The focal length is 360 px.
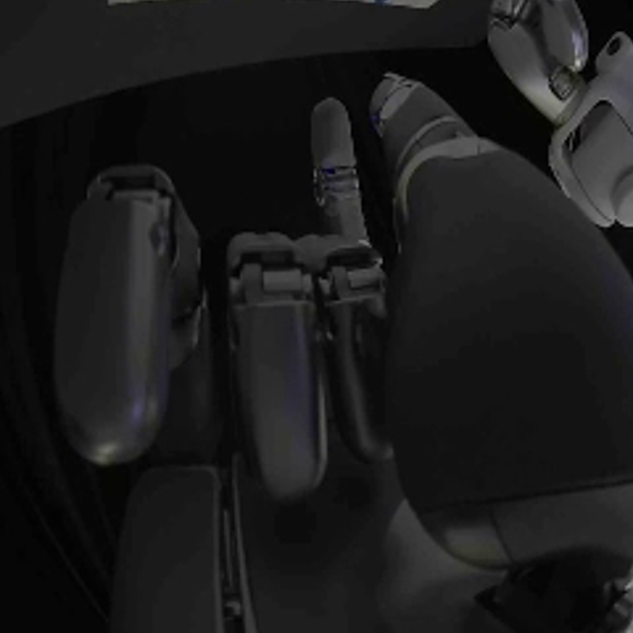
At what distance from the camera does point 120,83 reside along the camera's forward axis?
0.914ft

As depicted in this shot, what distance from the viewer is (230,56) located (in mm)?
327

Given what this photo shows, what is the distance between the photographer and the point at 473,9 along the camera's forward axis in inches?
17.02

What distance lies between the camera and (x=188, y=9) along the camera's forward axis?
8.82 inches

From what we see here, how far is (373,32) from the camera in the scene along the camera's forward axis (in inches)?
16.12

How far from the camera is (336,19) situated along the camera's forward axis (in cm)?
33.5

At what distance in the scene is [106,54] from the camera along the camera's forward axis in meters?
0.231

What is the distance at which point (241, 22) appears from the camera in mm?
272
